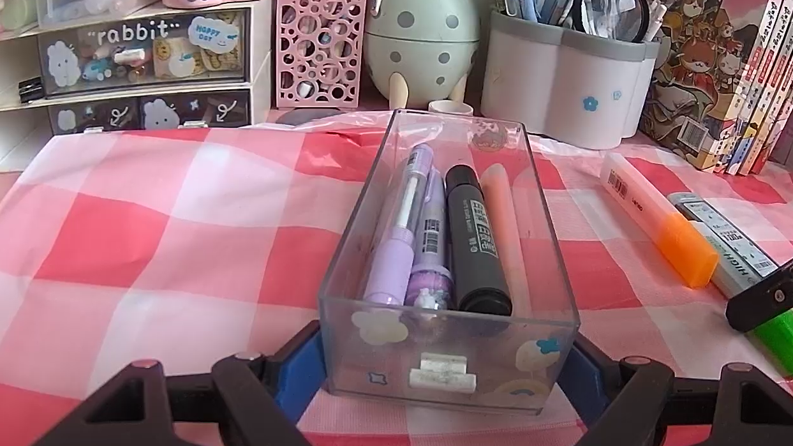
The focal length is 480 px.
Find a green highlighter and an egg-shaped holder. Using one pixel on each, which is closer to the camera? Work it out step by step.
Green highlighter: pixel (786, 337), depth ≈ 17.2 cm
Egg-shaped holder: pixel (425, 29), depth ≈ 32.2 cm
Comparison: 17.2 < 32.2
Answer: green highlighter
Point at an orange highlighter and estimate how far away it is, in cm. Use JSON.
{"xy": [684, 247], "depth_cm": 22.6}
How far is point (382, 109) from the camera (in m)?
0.369
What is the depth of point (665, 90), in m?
0.396
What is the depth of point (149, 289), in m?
0.163
